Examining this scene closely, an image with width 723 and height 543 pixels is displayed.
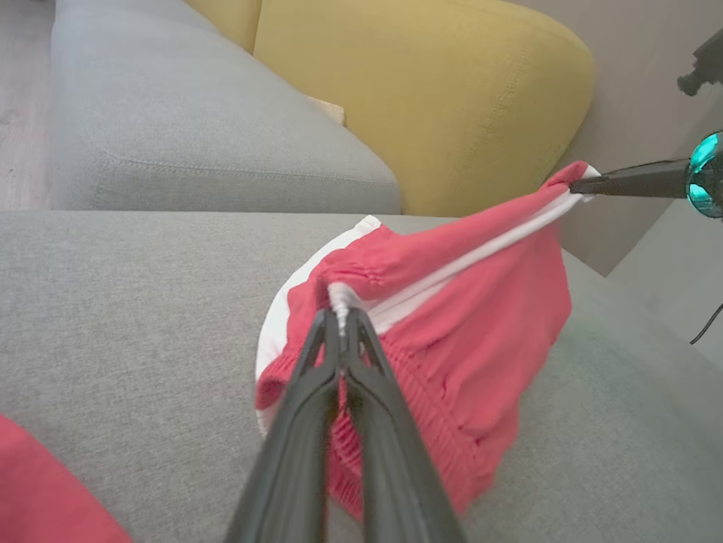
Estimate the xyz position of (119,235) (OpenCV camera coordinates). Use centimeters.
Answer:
(-18.1, -2.7, 26.5)

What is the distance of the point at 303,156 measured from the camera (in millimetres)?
613

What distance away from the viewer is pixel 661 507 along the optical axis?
234 mm

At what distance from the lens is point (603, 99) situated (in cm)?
80.4

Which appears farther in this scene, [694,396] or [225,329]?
[694,396]

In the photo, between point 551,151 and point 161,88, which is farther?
point 551,151

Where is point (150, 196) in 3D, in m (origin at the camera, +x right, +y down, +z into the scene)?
(-0.270, -0.096, 0.457)

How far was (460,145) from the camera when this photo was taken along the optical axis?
2.354ft

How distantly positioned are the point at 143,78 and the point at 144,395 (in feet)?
2.118

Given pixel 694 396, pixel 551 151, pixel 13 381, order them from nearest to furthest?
pixel 13 381
pixel 694 396
pixel 551 151

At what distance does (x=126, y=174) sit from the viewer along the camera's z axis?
0.441 meters

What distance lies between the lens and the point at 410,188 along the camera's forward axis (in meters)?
0.806

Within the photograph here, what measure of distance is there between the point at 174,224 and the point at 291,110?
1.806 ft

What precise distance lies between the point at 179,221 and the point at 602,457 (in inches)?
14.53

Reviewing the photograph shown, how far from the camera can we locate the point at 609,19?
0.785 m

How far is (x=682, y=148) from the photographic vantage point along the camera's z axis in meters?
0.712

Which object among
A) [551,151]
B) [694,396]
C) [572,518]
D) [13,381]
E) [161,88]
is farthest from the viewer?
[551,151]

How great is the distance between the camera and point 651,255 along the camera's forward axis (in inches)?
38.79

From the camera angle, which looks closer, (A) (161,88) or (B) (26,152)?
(A) (161,88)

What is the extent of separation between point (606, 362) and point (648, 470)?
0.119m

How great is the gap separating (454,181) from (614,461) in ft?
1.913

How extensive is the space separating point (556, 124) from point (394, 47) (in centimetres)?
37.9

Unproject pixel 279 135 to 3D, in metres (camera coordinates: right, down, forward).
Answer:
(-0.138, -0.228, 0.621)
